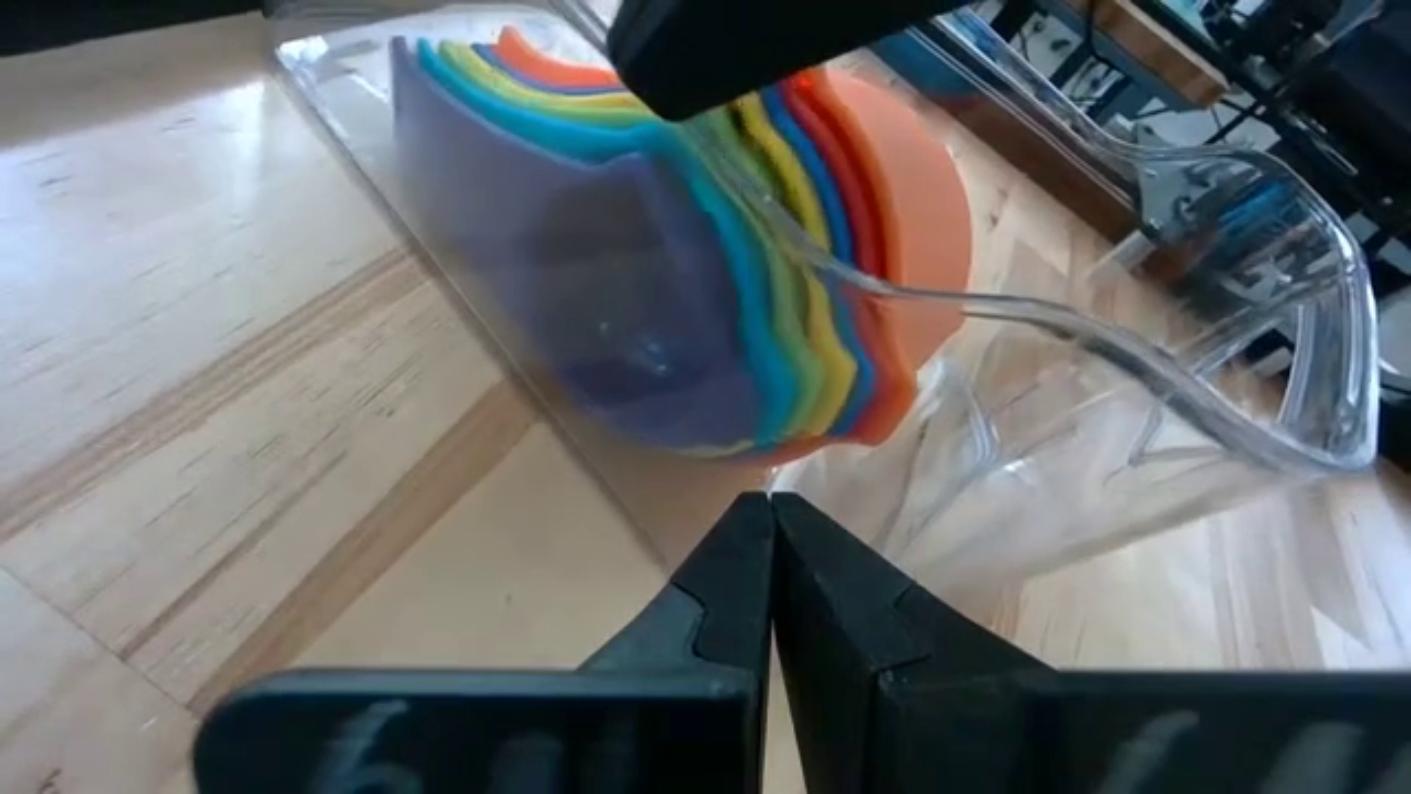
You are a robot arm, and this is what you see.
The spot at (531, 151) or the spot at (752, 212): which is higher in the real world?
spot at (752, 212)

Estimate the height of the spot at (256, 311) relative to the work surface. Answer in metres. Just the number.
0.000

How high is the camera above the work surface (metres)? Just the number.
0.134

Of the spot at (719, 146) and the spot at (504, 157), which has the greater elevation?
spot at (719, 146)

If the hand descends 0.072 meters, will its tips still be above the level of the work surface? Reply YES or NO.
NO

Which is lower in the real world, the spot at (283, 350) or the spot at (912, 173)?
spot at (283, 350)

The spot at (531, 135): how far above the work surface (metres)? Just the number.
0.043

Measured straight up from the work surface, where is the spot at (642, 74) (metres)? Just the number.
0.090

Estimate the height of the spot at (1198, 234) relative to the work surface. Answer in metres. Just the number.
0.034

